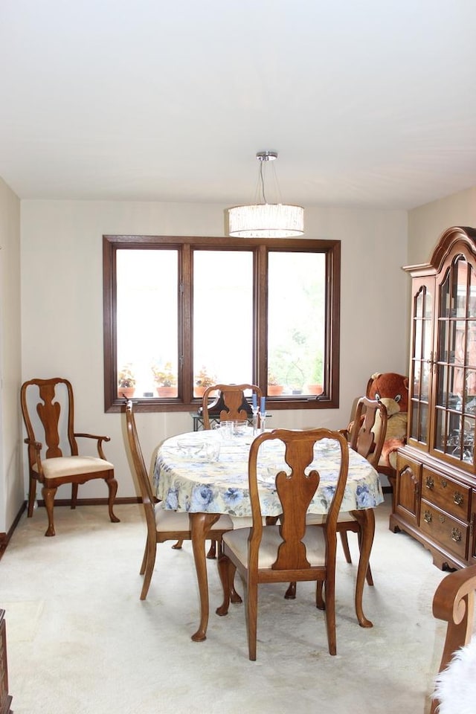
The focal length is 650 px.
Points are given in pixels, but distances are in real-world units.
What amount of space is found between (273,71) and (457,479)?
251cm

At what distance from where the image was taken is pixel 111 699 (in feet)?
8.52

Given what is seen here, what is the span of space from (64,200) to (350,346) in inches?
105

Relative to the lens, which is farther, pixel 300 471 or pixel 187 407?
pixel 187 407

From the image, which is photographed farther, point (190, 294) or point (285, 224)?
point (190, 294)

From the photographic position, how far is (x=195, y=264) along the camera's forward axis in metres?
5.50

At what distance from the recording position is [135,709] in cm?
254

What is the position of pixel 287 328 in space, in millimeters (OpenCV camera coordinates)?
(427, -247, 5633)

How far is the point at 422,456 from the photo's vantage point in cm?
430

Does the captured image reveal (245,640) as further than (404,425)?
No

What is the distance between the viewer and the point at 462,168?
157 inches

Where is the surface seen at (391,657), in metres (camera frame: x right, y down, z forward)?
(0.69, 1.35, 2.93)

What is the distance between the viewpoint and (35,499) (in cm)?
506

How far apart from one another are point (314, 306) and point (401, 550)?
223cm

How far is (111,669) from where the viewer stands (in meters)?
2.82

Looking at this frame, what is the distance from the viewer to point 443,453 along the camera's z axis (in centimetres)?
405

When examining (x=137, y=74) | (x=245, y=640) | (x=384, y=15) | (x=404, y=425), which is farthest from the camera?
(x=404, y=425)

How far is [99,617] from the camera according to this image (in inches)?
130

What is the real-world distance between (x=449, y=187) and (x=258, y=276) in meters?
1.69

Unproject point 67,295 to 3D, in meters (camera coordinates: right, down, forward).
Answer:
(-1.38, -0.50, 5.26)

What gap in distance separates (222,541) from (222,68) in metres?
2.18

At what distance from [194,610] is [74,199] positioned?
331cm

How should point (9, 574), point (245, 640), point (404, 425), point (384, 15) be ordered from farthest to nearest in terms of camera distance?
point (404, 425) → point (9, 574) → point (245, 640) → point (384, 15)
